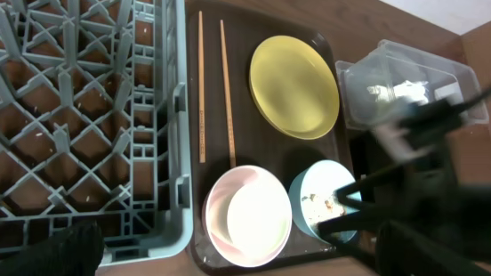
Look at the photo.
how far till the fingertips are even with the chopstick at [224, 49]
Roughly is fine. 394 mm.
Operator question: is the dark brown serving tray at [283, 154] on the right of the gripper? Yes.
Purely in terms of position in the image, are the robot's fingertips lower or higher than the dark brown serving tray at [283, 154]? Lower.
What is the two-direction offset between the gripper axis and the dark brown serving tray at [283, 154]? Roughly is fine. 76 mm to the right and 157 mm down.
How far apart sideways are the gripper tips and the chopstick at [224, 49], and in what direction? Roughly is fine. 17 mm to the left.
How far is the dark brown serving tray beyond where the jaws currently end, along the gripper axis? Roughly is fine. 325 mm.
